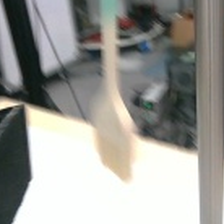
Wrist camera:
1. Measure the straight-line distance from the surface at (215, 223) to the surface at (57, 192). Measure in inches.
11.6 in
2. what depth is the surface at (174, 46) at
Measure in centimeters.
305.0 cm
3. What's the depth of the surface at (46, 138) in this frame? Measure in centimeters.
66.3 cm
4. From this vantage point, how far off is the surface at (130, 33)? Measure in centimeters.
313.1 cm
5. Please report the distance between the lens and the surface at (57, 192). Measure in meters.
0.515 m
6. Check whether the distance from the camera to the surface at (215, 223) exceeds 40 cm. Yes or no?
No
